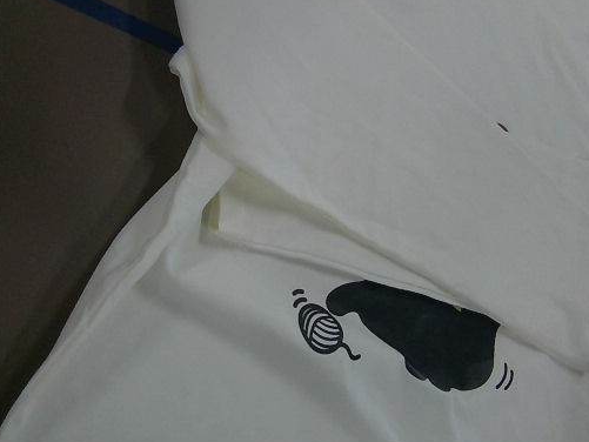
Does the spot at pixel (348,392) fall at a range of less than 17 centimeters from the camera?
no
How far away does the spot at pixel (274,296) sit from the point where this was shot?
30.9 centimeters
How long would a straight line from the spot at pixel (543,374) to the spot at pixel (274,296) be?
24.5 centimeters
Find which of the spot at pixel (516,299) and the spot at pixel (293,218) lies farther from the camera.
the spot at pixel (516,299)
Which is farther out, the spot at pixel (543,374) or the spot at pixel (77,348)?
the spot at pixel (543,374)
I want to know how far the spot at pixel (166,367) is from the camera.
27.5 centimeters
